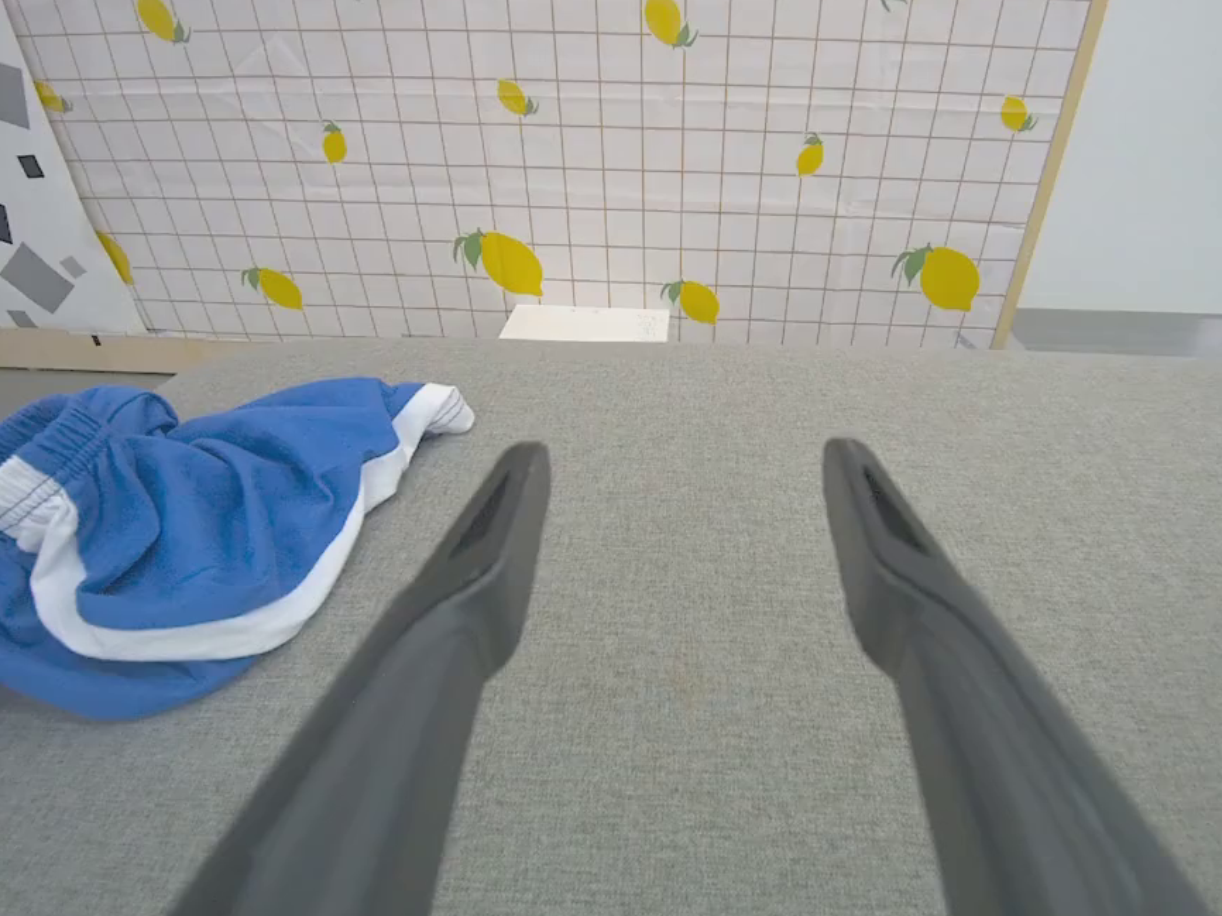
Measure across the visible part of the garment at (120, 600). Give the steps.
Real size ≈ 10.9 cm
Endpoints: (83, 393), (141, 715)
Apparent size = sqrt((141 - 83)^2 + (715 - 393)^2) = 327 px
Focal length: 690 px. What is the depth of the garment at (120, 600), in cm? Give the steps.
Depth = focal length * real size / apparent size = 690 * 10.9 / 327 = 23.0 cm
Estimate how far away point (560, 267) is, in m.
0.931
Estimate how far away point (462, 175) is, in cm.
86.4
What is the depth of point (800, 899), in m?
0.181
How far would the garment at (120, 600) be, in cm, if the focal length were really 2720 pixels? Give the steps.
Depth = focal length * real size / apparent size = 2720 * 10.9 / 327 = 90.7 cm
